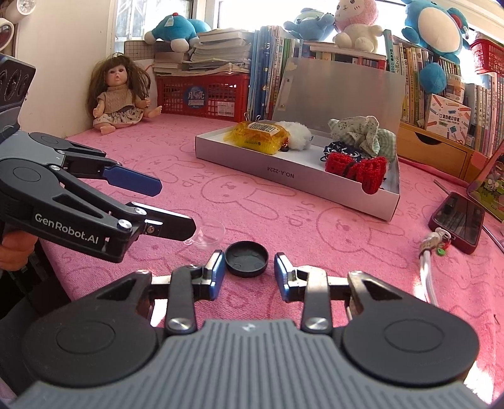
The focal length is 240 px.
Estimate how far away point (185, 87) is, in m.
0.701
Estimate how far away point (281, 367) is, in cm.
4.1
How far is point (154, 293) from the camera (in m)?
0.082
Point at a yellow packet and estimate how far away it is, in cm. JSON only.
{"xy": [266, 138], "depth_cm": 37.2}
